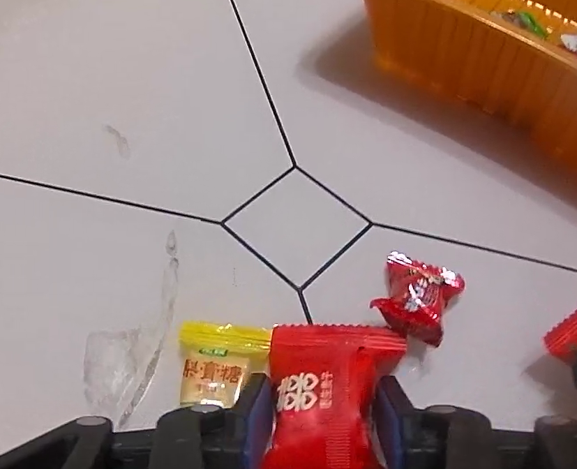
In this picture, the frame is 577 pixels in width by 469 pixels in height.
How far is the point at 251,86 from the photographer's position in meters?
0.268

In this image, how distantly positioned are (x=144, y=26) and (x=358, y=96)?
14.5 centimetres

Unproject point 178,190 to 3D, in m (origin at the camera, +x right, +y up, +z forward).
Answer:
(-0.049, 0.020, 0.227)

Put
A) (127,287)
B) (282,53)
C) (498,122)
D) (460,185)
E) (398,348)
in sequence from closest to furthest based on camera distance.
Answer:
(398,348) → (127,287) → (460,185) → (498,122) → (282,53)

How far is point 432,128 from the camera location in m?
0.254

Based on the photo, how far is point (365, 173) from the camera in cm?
23.5

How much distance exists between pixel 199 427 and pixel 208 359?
74 millimetres

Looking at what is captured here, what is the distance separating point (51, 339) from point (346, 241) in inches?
4.93

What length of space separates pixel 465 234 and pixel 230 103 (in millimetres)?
133

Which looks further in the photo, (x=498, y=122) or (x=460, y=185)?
(x=498, y=122)

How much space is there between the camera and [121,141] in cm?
24.4

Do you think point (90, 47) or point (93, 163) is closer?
point (93, 163)

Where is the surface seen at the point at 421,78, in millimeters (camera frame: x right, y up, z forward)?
(72, 86, 270)

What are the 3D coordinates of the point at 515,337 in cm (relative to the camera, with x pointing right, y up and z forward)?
(9.0, -4.1, 19.0)

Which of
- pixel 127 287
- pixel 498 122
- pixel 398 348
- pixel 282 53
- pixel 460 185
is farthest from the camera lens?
pixel 282 53

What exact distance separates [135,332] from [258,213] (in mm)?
72

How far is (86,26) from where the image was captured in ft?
0.998

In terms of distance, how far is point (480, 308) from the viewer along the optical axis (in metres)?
0.197

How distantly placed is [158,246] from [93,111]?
0.319ft

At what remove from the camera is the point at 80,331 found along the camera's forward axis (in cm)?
18.8

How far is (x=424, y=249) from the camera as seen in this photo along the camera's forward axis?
21.3cm

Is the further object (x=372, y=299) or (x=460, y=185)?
(x=460, y=185)

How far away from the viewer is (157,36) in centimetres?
29.4
